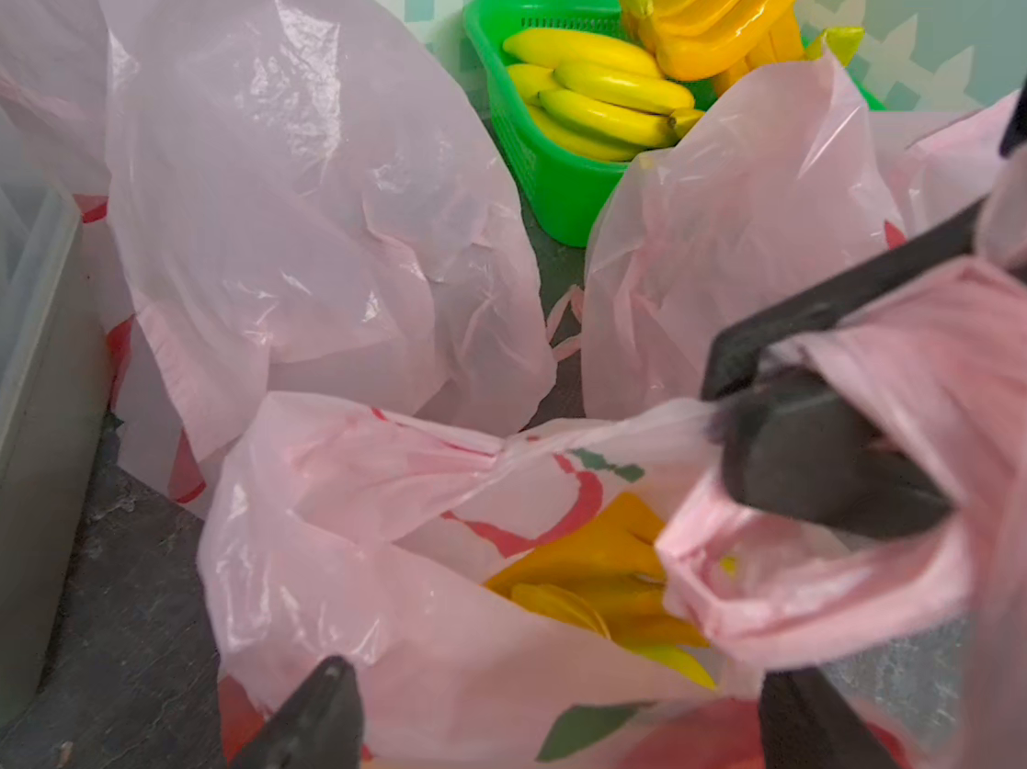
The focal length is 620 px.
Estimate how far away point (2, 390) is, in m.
0.23
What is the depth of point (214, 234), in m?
0.21
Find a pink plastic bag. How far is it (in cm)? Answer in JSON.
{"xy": [211, 84], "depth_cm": 21.9}
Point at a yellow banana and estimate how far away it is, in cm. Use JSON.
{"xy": [694, 58], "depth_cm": 57.7}
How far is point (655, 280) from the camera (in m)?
0.35
